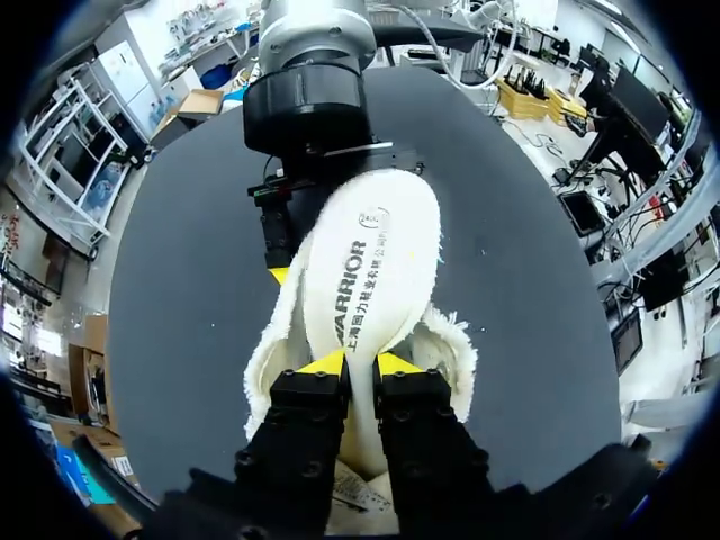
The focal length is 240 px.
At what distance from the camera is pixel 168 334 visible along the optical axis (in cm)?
19.4

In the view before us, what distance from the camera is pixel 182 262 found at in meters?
0.23

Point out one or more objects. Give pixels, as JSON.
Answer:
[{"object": "white insole", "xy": [377, 264]}]

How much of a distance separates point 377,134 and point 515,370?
0.30 m

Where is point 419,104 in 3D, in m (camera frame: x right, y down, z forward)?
(0.087, -0.247, 0.300)

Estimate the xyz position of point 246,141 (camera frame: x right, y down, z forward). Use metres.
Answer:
(-0.058, -0.061, 0.097)

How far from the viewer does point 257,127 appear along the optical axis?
0.284 feet

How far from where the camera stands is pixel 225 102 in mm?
768

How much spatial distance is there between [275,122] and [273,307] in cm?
15.6

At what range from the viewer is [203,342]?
7.43 inches

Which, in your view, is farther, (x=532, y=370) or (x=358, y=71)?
(x=532, y=370)

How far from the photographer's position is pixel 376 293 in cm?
10.3

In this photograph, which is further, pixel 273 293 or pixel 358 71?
pixel 273 293

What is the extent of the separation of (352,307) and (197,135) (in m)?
0.51

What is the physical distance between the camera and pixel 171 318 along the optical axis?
0.660 ft

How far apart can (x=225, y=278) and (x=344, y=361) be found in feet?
0.58

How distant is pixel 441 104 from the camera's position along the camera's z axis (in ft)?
0.98

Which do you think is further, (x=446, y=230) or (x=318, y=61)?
(x=446, y=230)
